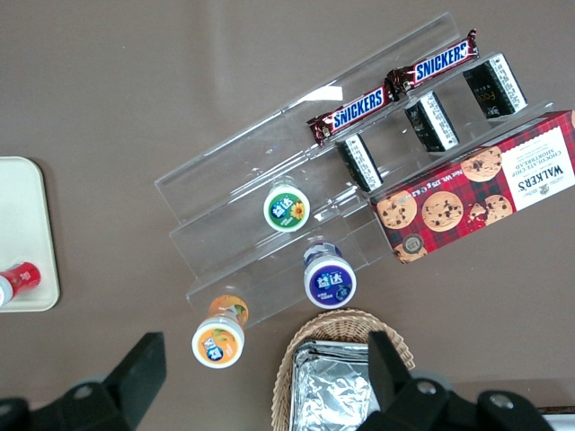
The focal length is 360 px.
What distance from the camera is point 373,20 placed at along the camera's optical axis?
525 mm

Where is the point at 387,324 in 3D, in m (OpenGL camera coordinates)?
(0.163, -0.193, -0.616)

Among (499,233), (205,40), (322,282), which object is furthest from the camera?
(499,233)

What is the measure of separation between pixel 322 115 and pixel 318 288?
0.243 metres

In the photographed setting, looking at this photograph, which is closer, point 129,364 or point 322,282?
point 129,364

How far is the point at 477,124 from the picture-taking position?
0.534 meters

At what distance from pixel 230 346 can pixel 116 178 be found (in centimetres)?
33.4

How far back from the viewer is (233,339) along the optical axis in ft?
1.300

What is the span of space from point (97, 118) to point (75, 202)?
0.138 m

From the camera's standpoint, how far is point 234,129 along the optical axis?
1.802 feet

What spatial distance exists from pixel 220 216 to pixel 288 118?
18.9 cm

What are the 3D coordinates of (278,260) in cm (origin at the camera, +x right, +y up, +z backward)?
(-2.1, -7.3, -54.4)

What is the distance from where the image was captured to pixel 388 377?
11.0cm

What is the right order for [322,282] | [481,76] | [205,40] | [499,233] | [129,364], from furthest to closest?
1. [499,233]
2. [205,40]
3. [481,76]
4. [322,282]
5. [129,364]

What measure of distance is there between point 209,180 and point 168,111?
12.1 cm

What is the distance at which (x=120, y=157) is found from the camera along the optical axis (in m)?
0.556

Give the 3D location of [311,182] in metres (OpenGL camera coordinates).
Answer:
(0.029, 0.048, -0.570)

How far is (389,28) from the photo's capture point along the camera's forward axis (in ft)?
1.728

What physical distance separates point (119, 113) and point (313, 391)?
1.713ft

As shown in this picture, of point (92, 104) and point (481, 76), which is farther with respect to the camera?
point (92, 104)

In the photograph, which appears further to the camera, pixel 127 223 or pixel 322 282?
pixel 127 223

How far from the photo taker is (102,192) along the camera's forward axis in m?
0.567

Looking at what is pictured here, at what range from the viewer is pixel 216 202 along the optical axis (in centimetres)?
56.8
